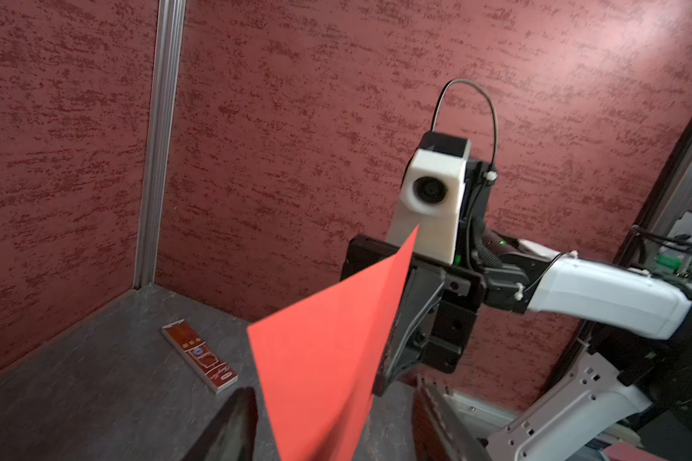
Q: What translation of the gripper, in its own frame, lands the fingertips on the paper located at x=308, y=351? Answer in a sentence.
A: Head 6 mm to the left, 31 mm up and 10 mm back.
